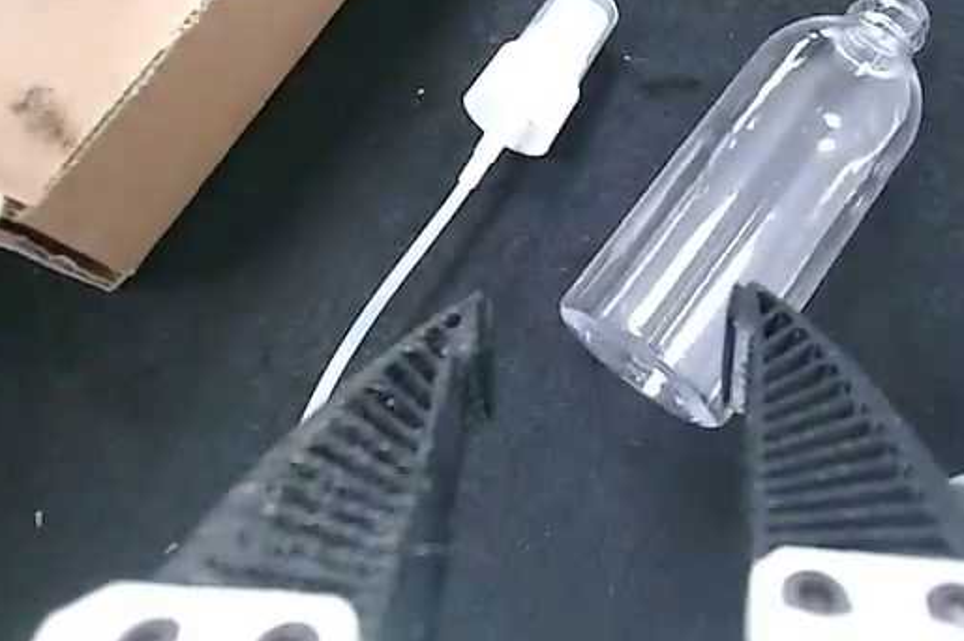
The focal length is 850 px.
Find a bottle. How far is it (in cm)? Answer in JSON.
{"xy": [766, 190], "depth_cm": 18.3}
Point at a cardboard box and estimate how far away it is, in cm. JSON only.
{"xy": [152, 8], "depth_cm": 21.4}
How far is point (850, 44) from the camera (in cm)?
19.8
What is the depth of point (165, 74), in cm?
16.8
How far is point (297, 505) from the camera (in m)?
0.09
